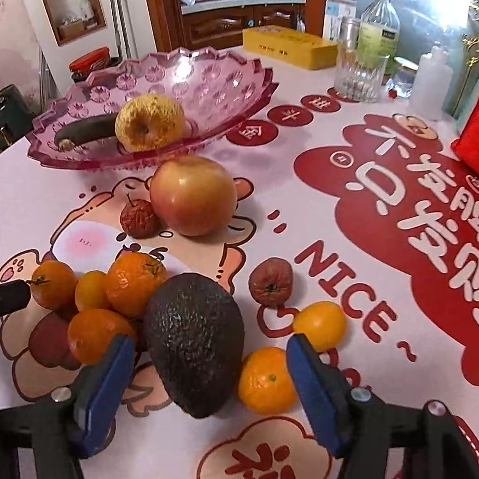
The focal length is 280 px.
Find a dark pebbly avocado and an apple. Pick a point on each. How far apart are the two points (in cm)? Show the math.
Dark pebbly avocado: at (192, 321), depth ≈ 14.0 cm
Apple: at (192, 190), depth ≈ 18.5 cm
Offset across the image ≈ 7.8 cm
Depth offset = 18.5 - 14.0 = 4.5 cm
Straight-line distance = sqrt(offset across the image^2 + depth offset^2) = sqrt(7.8^2 + 4.5^2) = 9.0 cm
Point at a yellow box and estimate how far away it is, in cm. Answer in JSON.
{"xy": [305, 50], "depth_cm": 37.4}
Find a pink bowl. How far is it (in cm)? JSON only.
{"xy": [221, 90], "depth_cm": 30.5}
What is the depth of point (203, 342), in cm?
13.7
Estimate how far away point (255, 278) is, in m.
0.18
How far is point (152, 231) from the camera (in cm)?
22.9
